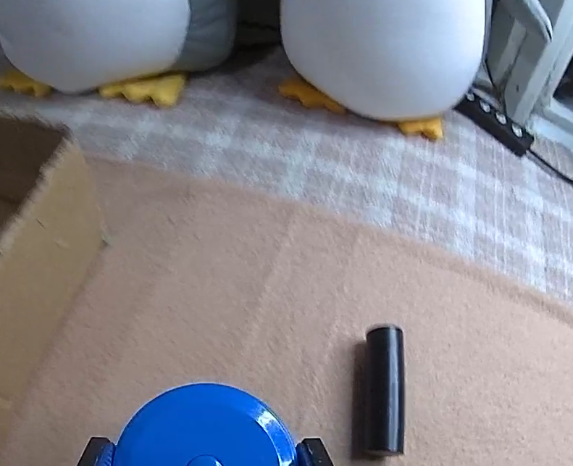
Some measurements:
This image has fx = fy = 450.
Tell me how far it is between the surface at (430, 380) and the surface at (177, 151).
Answer:
The surface at (430, 380) and the surface at (177, 151) are 18.0 cm apart.
Tell me how far it is between the surface at (520, 399) and the surface at (385, 222).
Answer:
The surface at (520, 399) and the surface at (385, 222) are 11.1 cm apart.
Tell me how far it is between the surface at (248, 464) and the surface at (81, 14).
Answer:
The surface at (248, 464) and the surface at (81, 14) are 24.4 cm apart.
